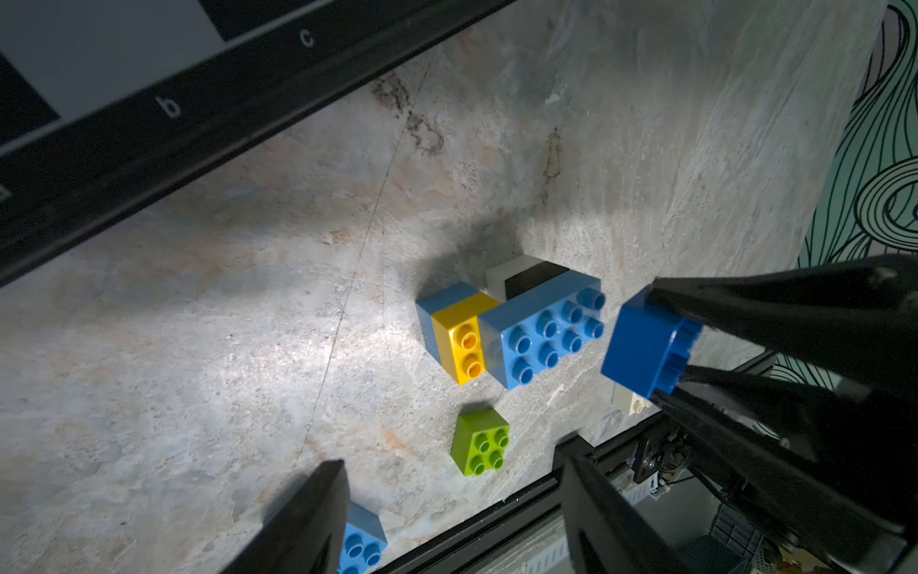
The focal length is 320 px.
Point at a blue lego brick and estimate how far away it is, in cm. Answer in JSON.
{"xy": [655, 336], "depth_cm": 12.4}
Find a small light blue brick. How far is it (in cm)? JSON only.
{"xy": [457, 292], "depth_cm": 17.9}
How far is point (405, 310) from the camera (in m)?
0.18
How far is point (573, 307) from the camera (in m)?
0.15
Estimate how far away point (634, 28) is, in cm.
20.1
